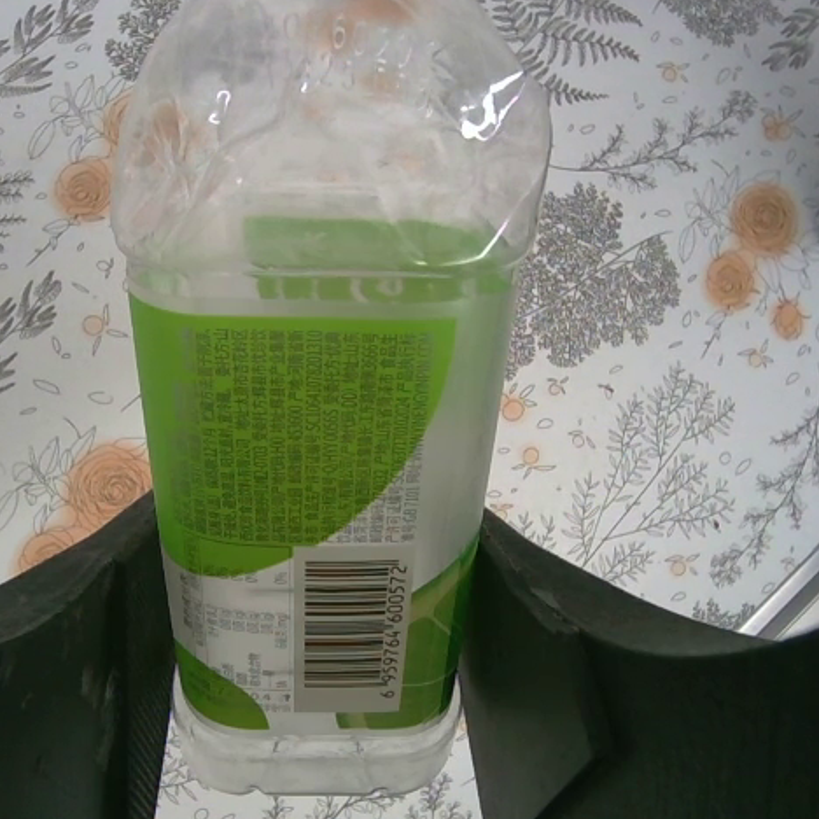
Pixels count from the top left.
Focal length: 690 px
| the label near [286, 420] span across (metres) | 0.04 |
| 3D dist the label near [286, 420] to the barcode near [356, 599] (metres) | 0.03 |
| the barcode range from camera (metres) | 0.10 |
